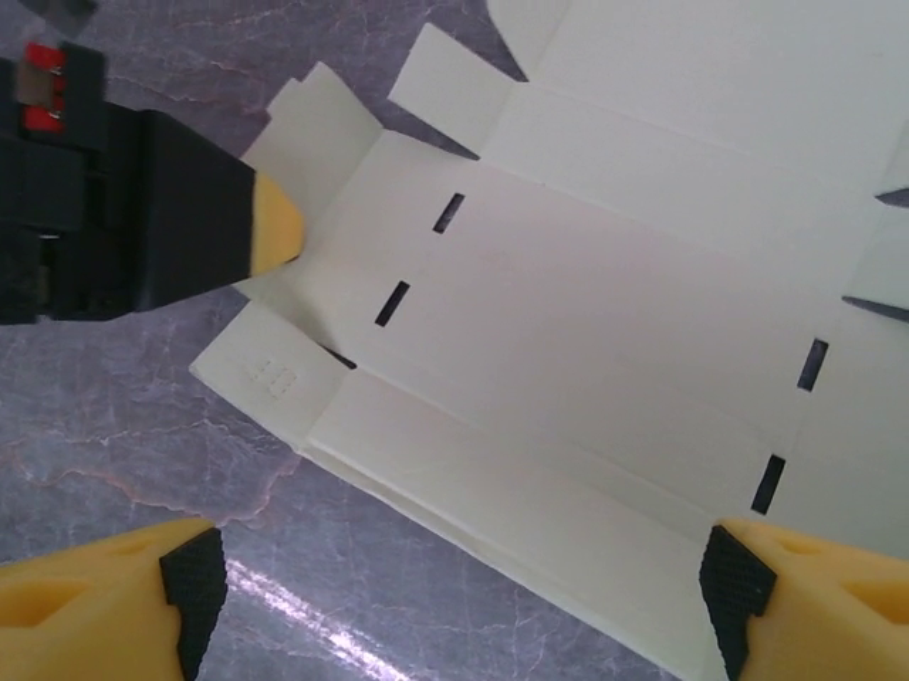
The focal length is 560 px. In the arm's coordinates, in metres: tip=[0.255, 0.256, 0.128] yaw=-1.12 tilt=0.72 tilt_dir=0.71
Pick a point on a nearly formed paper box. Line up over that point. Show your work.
Nearly formed paper box: at (578, 315)
Going straight down, the gripper lands at: (527, 506)
Gap right in the image ~ 0.020 m
Gap up in the image ~ 0.068 m
Image right, in the arm's axes = (cos(yaw), sin(yaw)) = (cos(-1.12), sin(-1.12)) = (0.436, -0.900)
Image up, in the arm's axes = (-sin(yaw), cos(yaw)) = (0.900, 0.436)
Move = gap right * image right + gap up * image up = 0.020 * (0.436, -0.900) + 0.068 * (0.900, 0.436) = (0.070, 0.012) m
Goal = tip + move = (0.255, 0.256) + (0.070, 0.012) = (0.325, 0.268) m
Length of the move = sqrt(0.070**2 + 0.012**2) = 0.071 m
Already lined up (within 0.02 m)? 0.071 >= 0.02, so no
